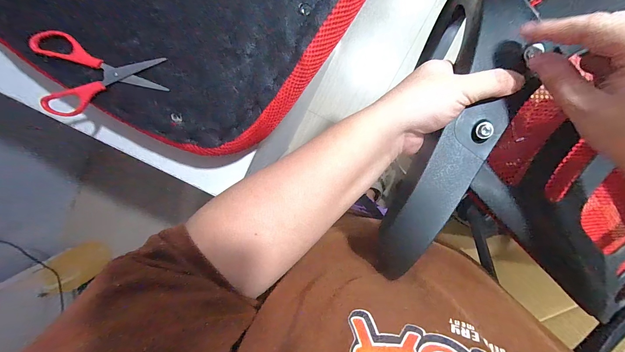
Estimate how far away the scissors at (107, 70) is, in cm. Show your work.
Edges: (28, 40), (168, 91)
True size across the view ≈ 17.1 cm
Apparent size = sqrt((168 - 28)^2 + (91 - 40)^2) = 149 px
Focal length ≈ 270 px
Distance = focal length * true size / apparent size = 270 * 17.1 / 149 = 31.0 cm
